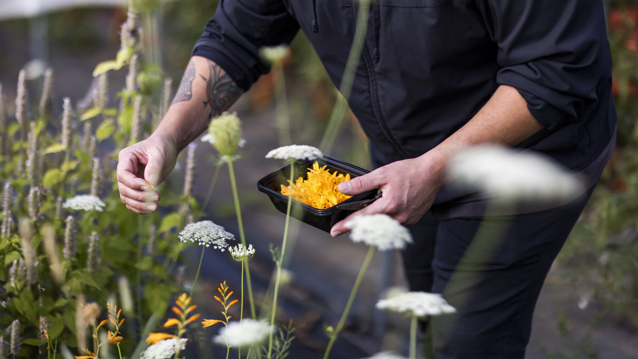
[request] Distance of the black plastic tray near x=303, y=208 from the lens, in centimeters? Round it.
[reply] ~110 cm
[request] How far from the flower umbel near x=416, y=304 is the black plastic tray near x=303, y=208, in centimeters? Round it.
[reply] ~24 cm
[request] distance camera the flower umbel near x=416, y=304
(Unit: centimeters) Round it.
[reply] ~92 cm
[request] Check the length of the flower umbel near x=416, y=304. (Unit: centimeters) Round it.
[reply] ~9 cm
